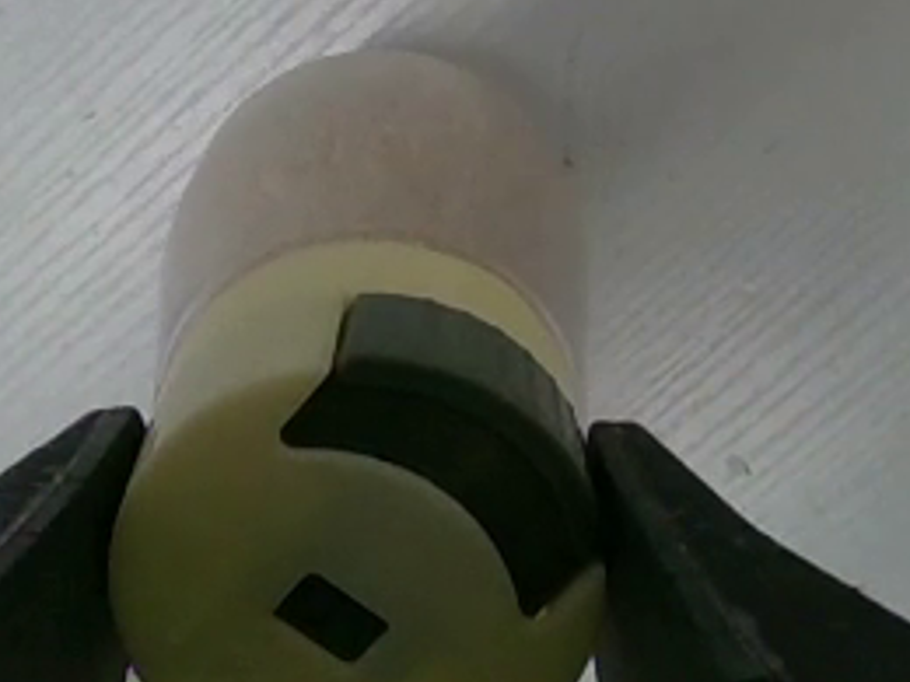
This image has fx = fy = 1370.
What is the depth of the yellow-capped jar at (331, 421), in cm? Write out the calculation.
Actual size ≈ 3.8 cm
Opposite edges: (152, 421), (575, 421)
Size in pixels = 575 − 152 = 423 px
Depth = focal length × actual size / size in pixels = 1370 × 3.8 / 423 = 12.3 cm
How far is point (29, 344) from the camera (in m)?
0.27
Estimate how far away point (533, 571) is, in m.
0.12
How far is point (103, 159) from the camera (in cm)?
26.1
